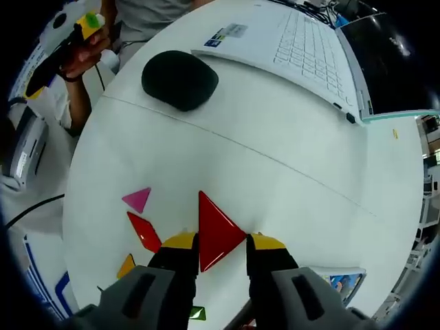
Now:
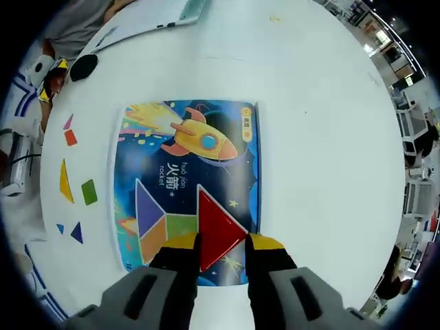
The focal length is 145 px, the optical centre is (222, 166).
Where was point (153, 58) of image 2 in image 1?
[327, 179]
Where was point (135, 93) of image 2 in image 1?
[299, 240]
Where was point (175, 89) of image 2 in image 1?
[333, 247]
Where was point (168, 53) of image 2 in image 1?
[341, 180]
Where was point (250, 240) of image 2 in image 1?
on the gripper
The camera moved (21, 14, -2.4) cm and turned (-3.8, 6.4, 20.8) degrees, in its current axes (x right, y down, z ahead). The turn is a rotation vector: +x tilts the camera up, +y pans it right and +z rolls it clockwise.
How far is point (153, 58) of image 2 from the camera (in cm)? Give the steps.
Match in image 1: (327, 179)
Lens distortion: too large to triangulate
Depth by eye ≈ 16.6 cm
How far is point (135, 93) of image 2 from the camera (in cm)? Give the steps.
Match in image 1: (299, 240)
Lens distortion: too large to triangulate
Depth by eye ≈ 15.9 cm
